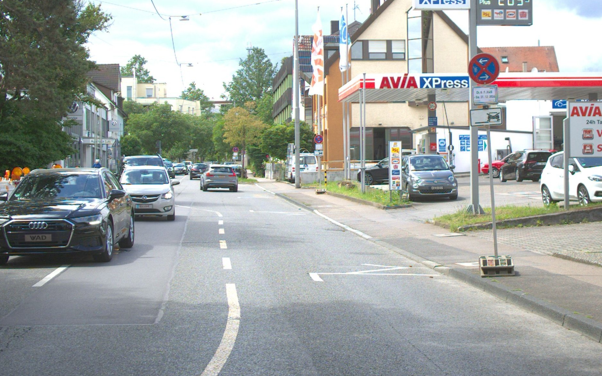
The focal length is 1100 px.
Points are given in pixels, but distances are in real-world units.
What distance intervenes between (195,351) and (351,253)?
10.7 m

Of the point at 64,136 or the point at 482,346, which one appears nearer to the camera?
the point at 482,346

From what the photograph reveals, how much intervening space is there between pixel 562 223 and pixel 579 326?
1413cm

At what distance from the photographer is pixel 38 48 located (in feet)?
143

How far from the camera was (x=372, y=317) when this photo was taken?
1111cm

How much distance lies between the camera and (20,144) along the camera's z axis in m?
51.0

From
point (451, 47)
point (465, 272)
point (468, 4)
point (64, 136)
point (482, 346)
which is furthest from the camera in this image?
point (451, 47)

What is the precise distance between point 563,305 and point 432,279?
3.88 metres

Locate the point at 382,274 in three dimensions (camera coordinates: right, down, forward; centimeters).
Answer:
(114, 122, 1555)

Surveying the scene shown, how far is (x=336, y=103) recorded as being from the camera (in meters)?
74.0

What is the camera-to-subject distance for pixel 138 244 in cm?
2026

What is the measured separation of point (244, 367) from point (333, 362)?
704 mm

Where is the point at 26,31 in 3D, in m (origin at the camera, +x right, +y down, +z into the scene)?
(-11.45, -6.52, 46.09)

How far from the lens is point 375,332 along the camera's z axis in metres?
10.2

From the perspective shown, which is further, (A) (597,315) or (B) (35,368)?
(A) (597,315)

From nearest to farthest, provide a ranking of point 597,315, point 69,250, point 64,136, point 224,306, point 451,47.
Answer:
1. point 597,315
2. point 224,306
3. point 69,250
4. point 64,136
5. point 451,47

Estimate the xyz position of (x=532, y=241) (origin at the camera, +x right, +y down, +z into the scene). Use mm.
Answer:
(4322, 995, 20624)

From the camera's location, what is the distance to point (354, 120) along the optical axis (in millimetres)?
62469

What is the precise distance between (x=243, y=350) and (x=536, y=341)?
267 centimetres

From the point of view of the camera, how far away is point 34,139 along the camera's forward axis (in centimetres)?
5161

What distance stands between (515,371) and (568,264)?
809 centimetres

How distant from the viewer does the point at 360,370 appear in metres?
8.12

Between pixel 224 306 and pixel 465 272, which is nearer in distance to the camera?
pixel 224 306
